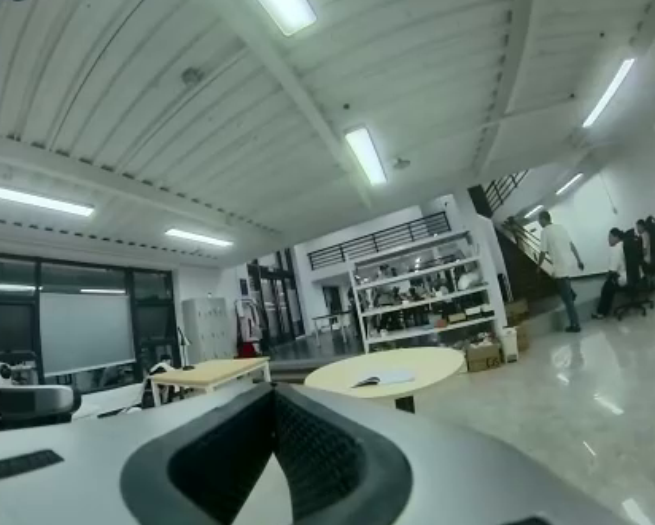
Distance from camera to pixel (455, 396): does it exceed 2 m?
Yes
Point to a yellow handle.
Not visible
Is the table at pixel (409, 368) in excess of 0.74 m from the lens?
Yes
